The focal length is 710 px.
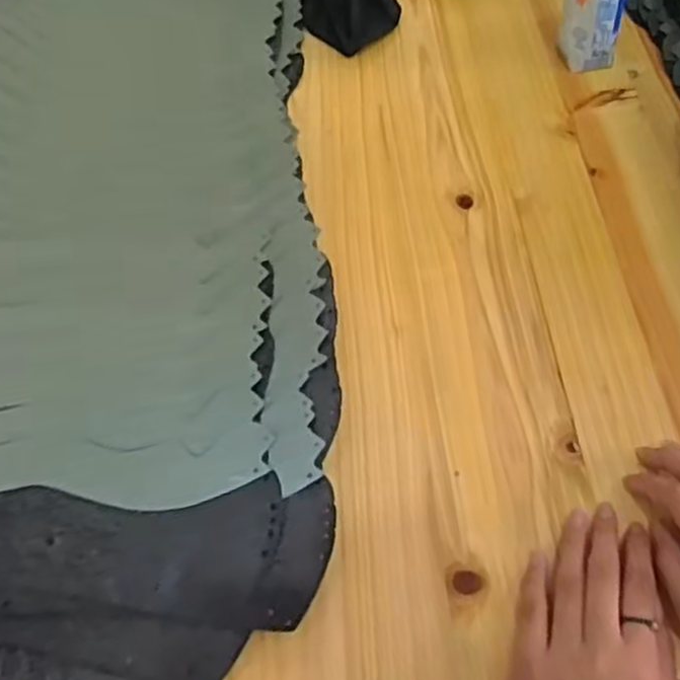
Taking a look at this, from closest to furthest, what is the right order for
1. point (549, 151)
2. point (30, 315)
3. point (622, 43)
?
1. point (30, 315)
2. point (549, 151)
3. point (622, 43)

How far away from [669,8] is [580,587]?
0.552 metres

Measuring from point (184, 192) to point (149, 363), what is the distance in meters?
0.128

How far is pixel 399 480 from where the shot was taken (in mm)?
461

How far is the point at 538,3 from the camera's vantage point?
0.674m

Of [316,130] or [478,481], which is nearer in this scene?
[478,481]

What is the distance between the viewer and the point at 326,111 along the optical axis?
0.614 m

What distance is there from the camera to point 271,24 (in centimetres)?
63.8

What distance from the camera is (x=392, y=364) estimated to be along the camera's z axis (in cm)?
49.7

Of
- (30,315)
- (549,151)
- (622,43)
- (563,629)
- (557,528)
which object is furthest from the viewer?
(622,43)

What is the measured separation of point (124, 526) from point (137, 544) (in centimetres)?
1.2

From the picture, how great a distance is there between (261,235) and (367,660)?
0.266m

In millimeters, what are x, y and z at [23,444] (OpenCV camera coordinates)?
(-168, 52, 473)

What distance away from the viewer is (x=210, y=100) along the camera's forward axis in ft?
1.847

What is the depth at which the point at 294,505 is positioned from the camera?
1.421 feet

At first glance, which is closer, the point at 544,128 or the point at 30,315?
the point at 30,315

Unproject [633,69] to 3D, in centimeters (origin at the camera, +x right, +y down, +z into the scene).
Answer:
(28.1, -26.2, 61.8)

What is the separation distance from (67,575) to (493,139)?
16.25 inches

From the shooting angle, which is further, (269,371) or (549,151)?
(549,151)

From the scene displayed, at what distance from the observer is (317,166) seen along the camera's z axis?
58.4 cm

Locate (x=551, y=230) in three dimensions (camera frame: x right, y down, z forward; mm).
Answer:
(164, -85, 532)

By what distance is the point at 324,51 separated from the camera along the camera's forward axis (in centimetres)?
65.0

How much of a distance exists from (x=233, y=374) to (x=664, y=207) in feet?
1.144
